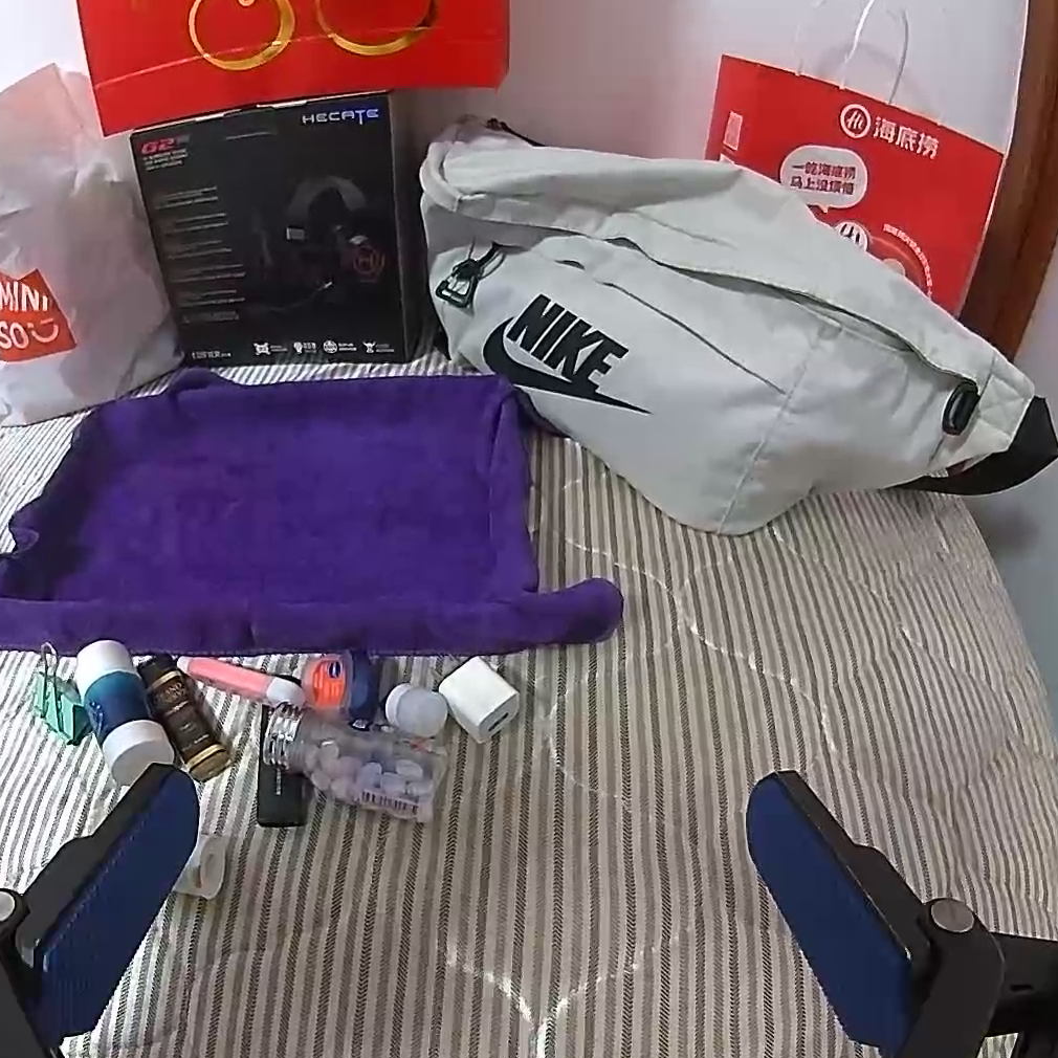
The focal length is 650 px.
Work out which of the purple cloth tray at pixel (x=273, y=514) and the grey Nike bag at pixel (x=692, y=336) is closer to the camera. the grey Nike bag
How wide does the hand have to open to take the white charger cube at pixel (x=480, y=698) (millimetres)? 35 mm
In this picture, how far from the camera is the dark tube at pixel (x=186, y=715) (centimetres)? 30 cm
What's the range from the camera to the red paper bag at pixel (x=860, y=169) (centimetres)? 33 cm
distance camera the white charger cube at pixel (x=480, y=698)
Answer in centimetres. 30 cm
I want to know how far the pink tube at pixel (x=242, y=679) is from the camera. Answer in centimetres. 30 cm
